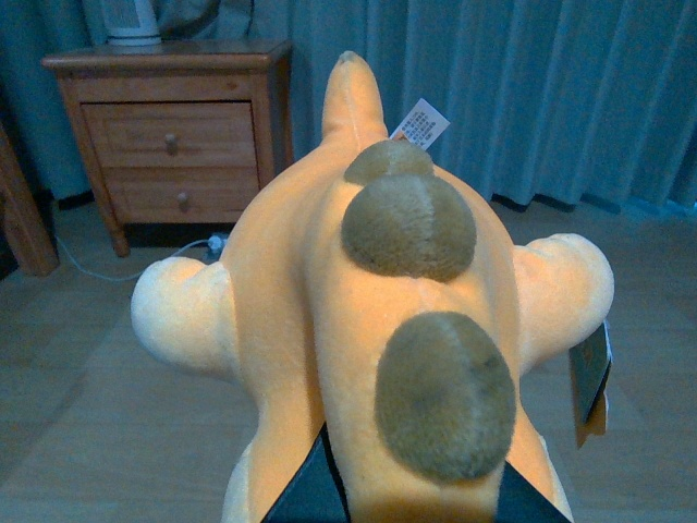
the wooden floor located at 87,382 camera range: 80.2 centimetres
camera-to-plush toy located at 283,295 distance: 11.9 centimetres
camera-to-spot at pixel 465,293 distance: 7.1 centimetres
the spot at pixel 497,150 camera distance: 136.9 centimetres
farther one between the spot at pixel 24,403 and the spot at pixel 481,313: the spot at pixel 24,403
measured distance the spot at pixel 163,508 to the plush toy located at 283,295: 64.0 centimetres
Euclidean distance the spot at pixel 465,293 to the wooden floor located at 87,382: 91.4 centimetres
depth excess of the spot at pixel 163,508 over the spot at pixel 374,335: 54.1 centimetres
